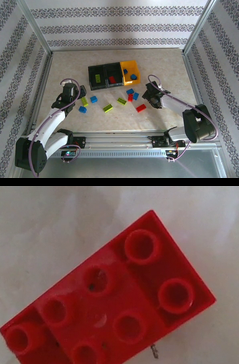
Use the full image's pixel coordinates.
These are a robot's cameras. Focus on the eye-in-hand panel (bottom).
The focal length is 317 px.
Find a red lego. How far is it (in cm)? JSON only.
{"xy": [107, 315], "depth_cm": 9.1}
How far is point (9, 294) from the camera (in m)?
0.123
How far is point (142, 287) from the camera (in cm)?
8.9
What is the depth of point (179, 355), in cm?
10.9
